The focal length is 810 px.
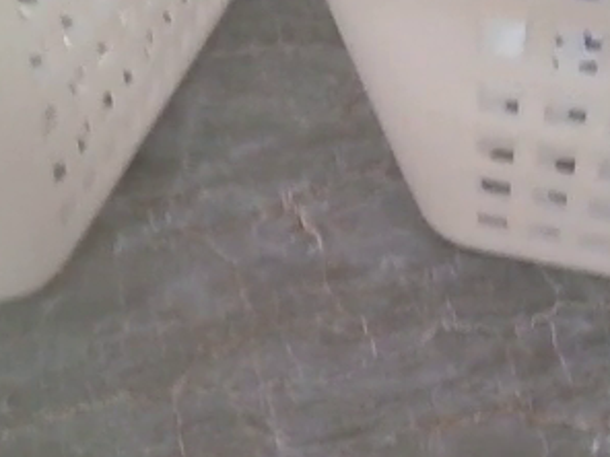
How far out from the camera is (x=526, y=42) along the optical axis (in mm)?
114

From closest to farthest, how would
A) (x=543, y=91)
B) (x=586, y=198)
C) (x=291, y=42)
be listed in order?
(x=543, y=91) → (x=586, y=198) → (x=291, y=42)

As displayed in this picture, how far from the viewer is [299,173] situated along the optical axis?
210 mm

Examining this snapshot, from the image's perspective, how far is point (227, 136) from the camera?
22.2 centimetres

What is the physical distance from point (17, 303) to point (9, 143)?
57 mm

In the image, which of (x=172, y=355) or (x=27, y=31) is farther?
(x=172, y=355)

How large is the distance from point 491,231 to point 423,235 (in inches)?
1.06

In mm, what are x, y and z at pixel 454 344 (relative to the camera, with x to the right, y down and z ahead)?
(32, 25, 171)

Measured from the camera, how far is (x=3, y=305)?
7.54 inches

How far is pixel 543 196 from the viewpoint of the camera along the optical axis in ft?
0.484

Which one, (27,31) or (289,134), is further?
(289,134)

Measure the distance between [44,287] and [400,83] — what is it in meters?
0.103

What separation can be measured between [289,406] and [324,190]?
0.203 feet

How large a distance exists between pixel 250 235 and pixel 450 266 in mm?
49

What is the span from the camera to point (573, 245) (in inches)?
6.33

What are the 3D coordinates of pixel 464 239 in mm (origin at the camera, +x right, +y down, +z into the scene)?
(35, 3, 177)

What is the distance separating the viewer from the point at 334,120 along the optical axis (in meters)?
0.222

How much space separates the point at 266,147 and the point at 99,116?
0.053m

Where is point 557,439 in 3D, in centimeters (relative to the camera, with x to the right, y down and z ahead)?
(5.0, 4.1, 15.3)

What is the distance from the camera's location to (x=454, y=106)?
5.25 inches

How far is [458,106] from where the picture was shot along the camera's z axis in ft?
0.436

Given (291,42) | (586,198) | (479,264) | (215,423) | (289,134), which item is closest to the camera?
(586,198)

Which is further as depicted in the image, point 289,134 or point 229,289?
point 289,134
